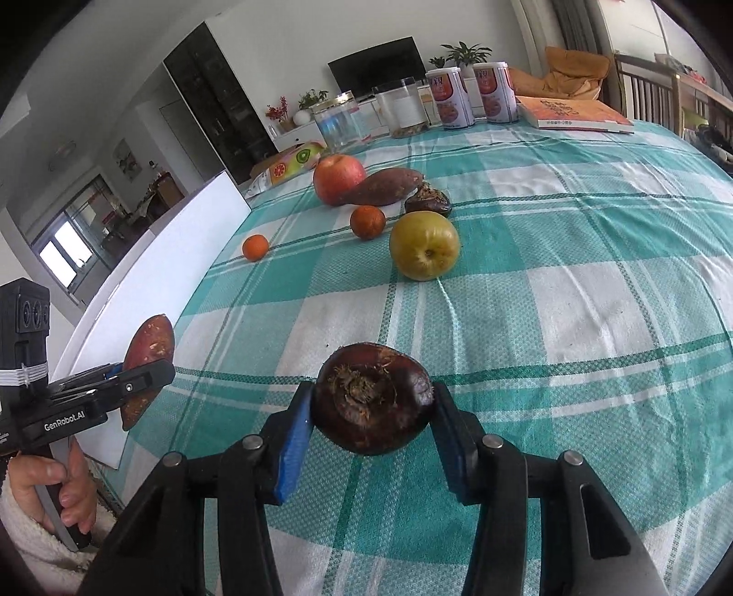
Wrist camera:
gripper opening for the chestnut: 48 millimetres.
sensor-to-green apple at x=424, y=245 distance: 172 millimetres.
more distant of the chestnut / the red apple at x=338, y=178: The red apple.
